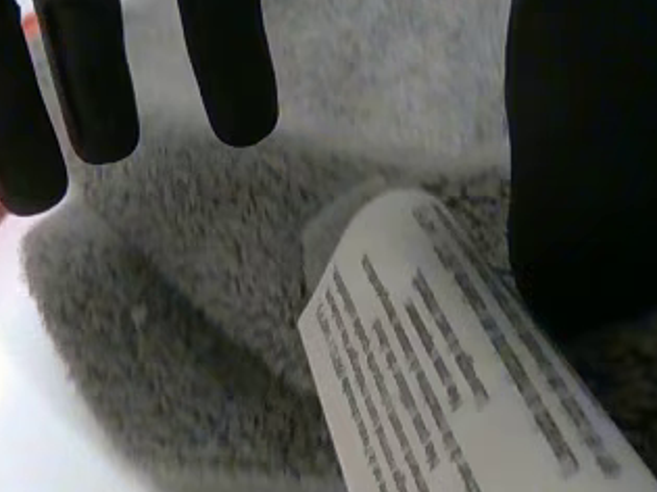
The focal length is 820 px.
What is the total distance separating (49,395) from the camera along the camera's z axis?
0.710 feet

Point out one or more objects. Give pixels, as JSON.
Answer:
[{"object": "white care label", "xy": [472, 420]}]

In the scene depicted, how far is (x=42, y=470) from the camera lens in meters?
0.199

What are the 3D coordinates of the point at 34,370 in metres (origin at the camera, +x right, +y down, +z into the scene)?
(-0.085, 0.036, 0.228)

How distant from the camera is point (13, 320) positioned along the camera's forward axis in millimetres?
250

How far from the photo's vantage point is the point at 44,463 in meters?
0.200

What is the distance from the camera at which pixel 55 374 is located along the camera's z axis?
0.723ft

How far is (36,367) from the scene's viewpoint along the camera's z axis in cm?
22.8

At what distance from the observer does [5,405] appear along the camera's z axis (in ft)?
0.735

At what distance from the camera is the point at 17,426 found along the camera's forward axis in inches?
8.46
